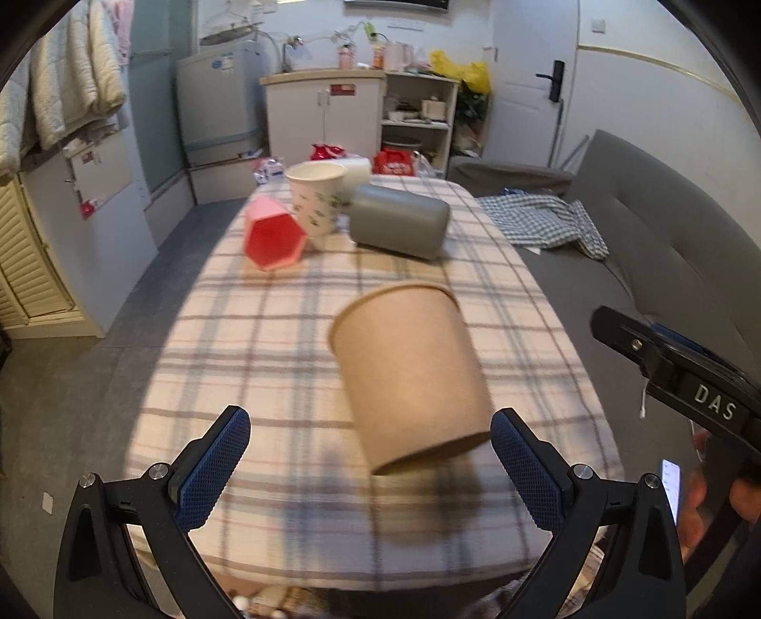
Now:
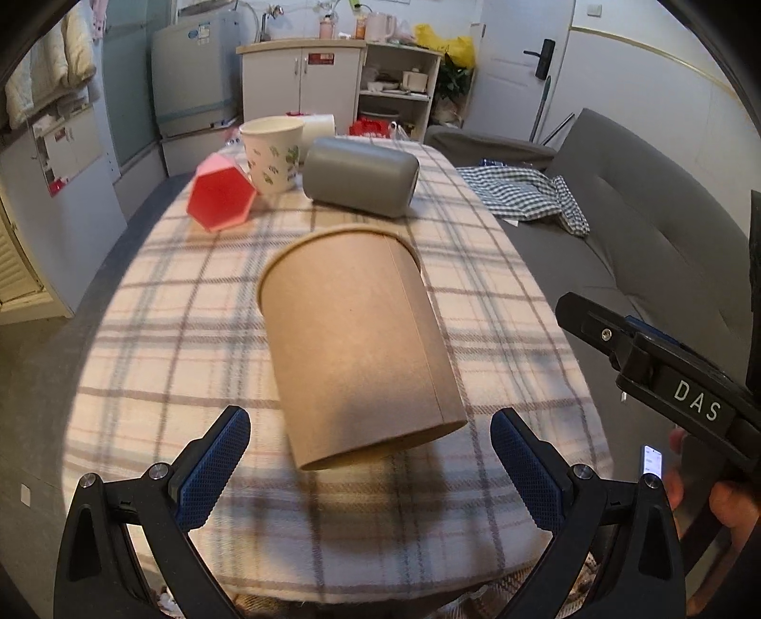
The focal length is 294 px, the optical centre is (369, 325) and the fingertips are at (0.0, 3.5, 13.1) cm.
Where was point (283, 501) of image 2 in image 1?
[347, 503]
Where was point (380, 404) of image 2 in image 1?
[436, 420]
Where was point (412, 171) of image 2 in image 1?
[446, 217]
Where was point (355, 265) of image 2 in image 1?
[415, 314]
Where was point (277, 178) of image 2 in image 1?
[322, 222]
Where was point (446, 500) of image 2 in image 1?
[481, 500]
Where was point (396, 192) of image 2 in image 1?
[432, 237]
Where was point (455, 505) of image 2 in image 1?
[488, 504]
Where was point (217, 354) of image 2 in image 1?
[284, 382]
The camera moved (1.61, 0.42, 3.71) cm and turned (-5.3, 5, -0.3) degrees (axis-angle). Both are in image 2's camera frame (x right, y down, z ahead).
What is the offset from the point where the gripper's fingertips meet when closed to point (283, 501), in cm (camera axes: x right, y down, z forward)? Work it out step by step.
Same point in image 1: (347, 503)
Lens distortion: too large to triangulate
Estimated depth ≈ 12.4 cm
Right of the camera ≈ -4.3 cm
Down from the camera ≈ 8.8 cm
Offset = (right, down, depth) − fingertips = (-4.3, 8.8, 12.4) − (0.0, 3.5, 13.1) = (-4.3, 5.3, -0.7) cm
Between the fingers? no
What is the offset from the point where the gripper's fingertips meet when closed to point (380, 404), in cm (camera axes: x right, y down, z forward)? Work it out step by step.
Same point in image 1: (436, 420)
Lens distortion: too large to triangulate
Estimated depth ≈ 9.0 cm
Right of the camera = (x − centre x) × depth ÷ focal length = (380 − 369) × 9.0 ÷ 294 = 0.3 cm
Down from the camera = (y − centre y) × depth ÷ focal length = (404 − 325) × 9.0 ÷ 294 = 2.4 cm
Offset = (right, down, depth) − fingertips = (0.3, 2.4, 9.0) − (0.0, 3.5, 13.1) = (0.3, -1.1, -4.1) cm
Between the fingers? no
